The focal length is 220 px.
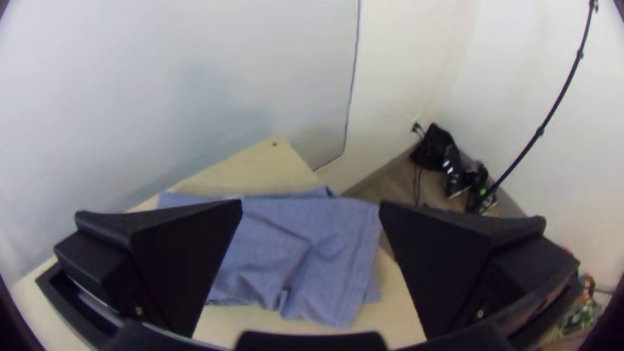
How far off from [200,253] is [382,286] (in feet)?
0.817

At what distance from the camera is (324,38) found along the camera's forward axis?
1.556 ft

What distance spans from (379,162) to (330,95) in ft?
2.259

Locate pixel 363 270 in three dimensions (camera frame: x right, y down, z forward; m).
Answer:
(0.057, 0.138, 0.222)

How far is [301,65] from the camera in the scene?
1.619ft

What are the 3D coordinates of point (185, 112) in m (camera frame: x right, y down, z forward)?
(-0.252, -0.072, 0.389)

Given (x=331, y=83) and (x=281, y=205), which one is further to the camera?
(x=331, y=83)

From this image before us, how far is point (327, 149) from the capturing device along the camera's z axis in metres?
0.787

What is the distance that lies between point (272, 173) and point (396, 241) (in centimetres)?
28.1

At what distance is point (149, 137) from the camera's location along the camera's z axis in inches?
14.26

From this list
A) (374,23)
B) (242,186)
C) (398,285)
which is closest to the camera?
(398,285)

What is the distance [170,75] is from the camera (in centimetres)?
32.3

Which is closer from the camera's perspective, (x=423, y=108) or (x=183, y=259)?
(x=183, y=259)

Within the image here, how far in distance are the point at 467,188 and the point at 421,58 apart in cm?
99.3

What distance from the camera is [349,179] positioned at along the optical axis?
1.087 m

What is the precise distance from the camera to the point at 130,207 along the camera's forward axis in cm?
41.0

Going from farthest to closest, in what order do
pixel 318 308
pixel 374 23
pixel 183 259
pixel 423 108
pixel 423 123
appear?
pixel 423 123
pixel 423 108
pixel 374 23
pixel 318 308
pixel 183 259

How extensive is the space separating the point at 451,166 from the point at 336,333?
139.2 cm

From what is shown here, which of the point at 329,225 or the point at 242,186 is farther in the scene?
the point at 242,186

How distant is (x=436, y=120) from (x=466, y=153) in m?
0.334

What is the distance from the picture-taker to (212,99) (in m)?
0.411

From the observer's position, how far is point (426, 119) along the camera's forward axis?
122.6cm

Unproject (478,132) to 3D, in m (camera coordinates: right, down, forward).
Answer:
(1.097, -0.107, 1.175)
